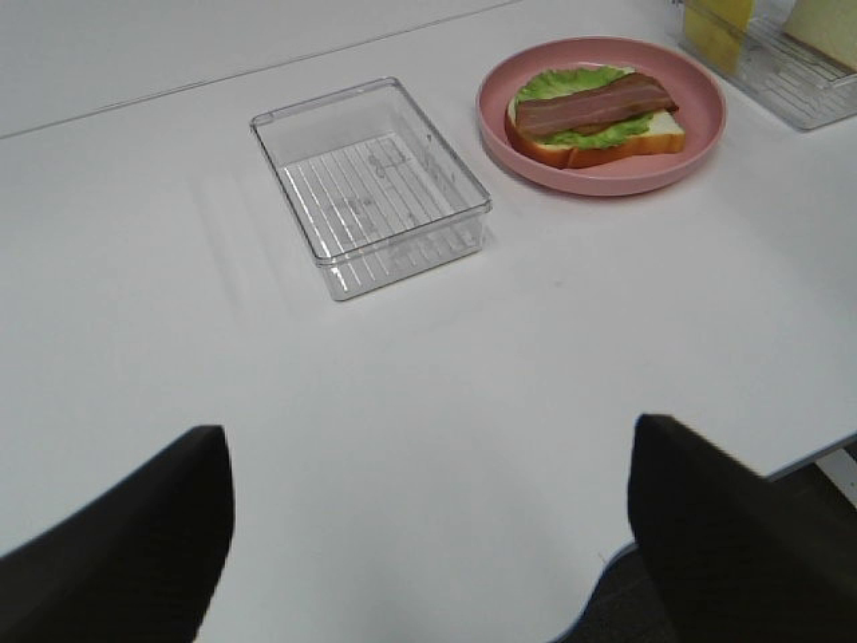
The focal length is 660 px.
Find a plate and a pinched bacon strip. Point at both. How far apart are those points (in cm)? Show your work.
Plate: at (635, 174), depth ≈ 54.3 cm
Pinched bacon strip: at (635, 94), depth ≈ 56.4 cm
Offset in the image plane ≈ 7.2 cm
Depth offset = 56.4 − 54.3 = 2.1 cm
Total distance = √(offset in the image plane² + depth offset²) = √(7.2² + 2.1²) = 7.5 cm
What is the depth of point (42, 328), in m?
0.472
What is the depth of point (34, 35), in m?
0.761
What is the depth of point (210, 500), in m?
0.108
